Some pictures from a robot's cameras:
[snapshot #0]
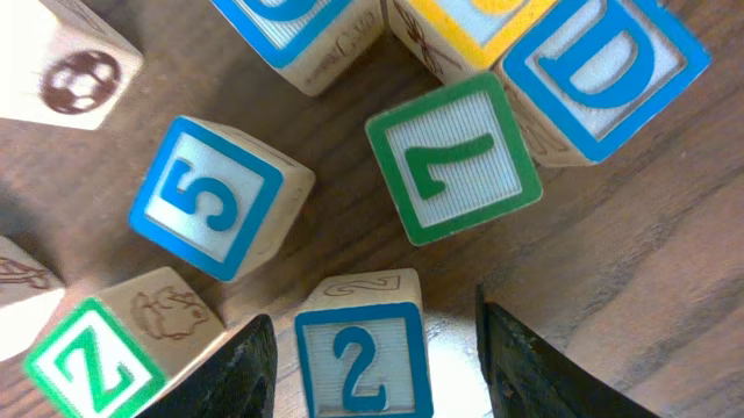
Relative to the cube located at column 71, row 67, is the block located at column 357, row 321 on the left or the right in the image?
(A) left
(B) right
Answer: (B) right
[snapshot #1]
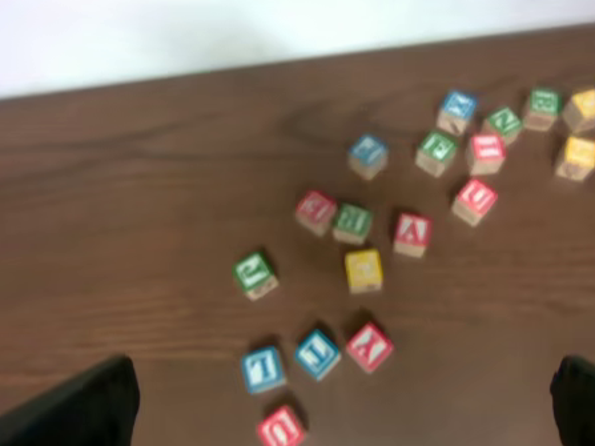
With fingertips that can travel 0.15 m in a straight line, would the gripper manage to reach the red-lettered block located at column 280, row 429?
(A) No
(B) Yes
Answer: (A) No
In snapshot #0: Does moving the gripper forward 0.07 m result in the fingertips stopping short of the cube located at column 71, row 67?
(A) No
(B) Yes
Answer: (A) No
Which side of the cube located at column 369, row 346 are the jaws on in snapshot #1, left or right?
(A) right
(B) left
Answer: (B) left
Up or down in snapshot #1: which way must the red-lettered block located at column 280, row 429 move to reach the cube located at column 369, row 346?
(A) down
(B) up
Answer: (B) up
